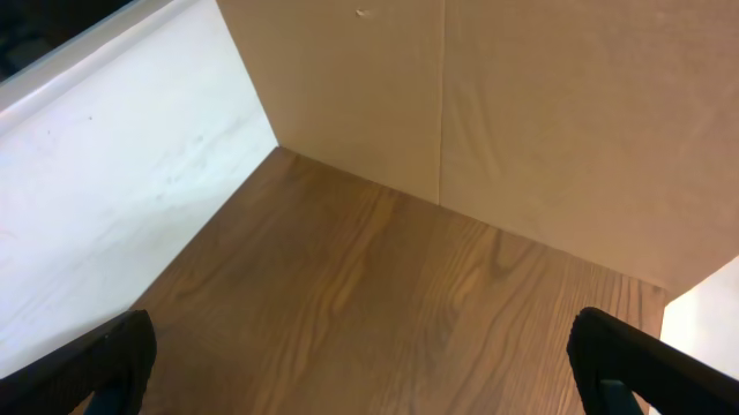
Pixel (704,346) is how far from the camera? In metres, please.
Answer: 0.540
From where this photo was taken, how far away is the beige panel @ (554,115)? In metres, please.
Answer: 0.454
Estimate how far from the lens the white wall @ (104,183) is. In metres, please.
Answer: 0.577
